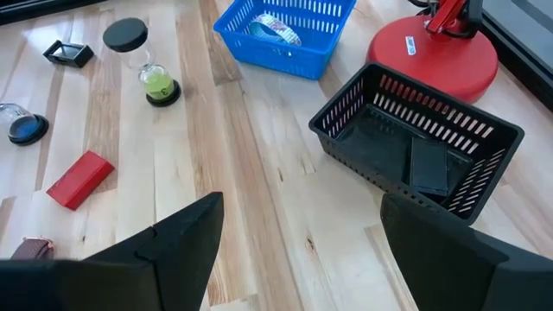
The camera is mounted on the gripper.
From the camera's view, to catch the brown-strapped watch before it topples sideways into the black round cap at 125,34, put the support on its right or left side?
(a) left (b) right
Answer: (b)
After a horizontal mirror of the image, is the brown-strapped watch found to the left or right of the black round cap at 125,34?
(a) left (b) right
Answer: (b)
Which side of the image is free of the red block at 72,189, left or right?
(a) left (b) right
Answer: (b)
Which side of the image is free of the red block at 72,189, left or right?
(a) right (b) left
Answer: (a)
